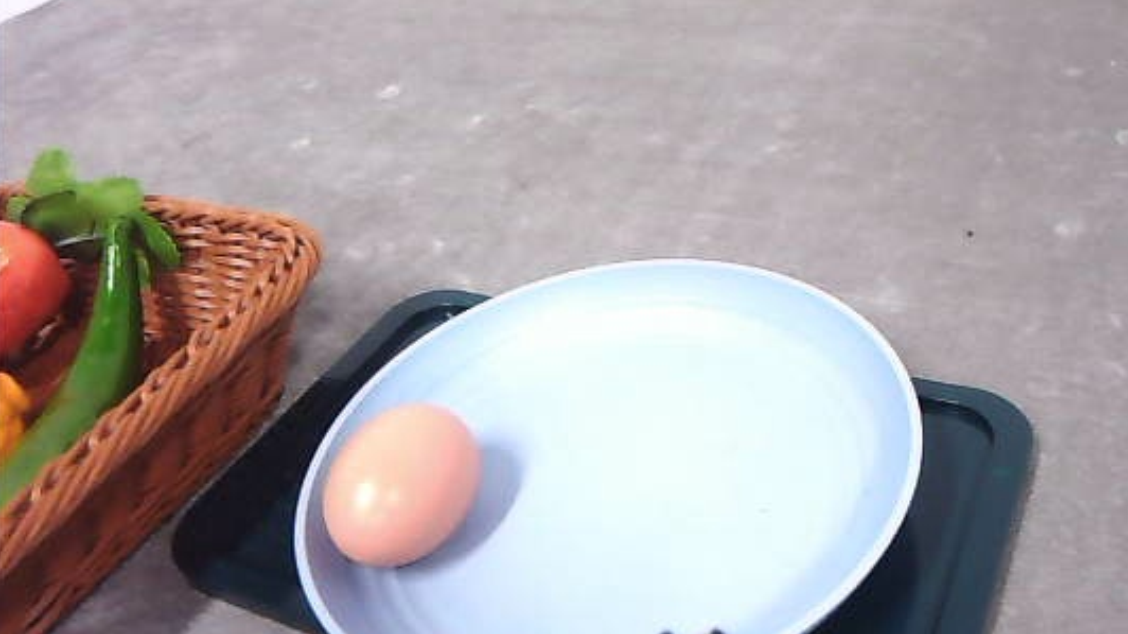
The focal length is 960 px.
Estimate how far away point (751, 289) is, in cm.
35.8
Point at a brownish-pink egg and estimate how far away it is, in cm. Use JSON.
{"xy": [403, 480], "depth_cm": 29.0}
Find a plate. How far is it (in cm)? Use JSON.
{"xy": [696, 427], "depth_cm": 33.8}
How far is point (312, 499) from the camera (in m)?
0.305
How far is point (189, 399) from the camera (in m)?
0.313
